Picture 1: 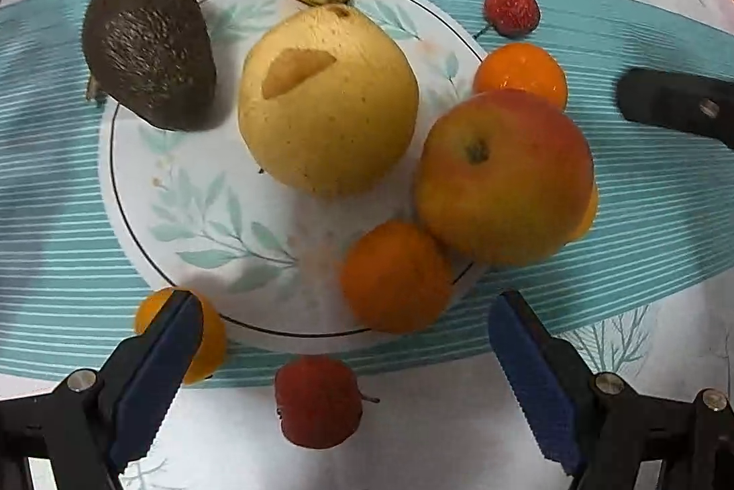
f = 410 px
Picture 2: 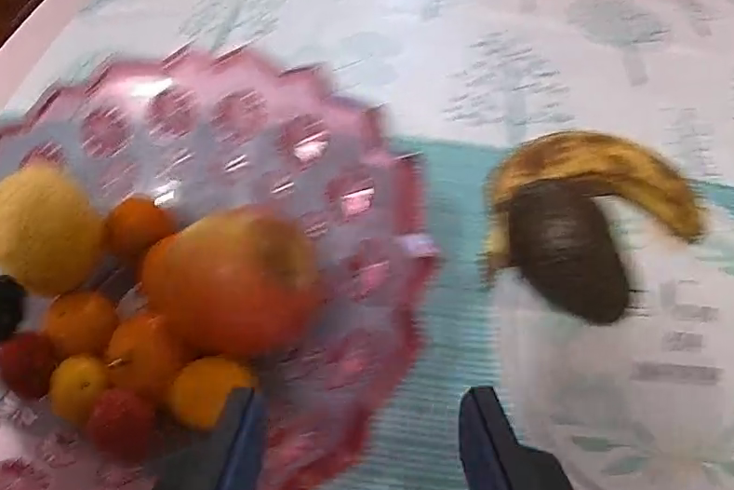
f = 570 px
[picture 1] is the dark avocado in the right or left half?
left

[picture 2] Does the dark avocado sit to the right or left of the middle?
right

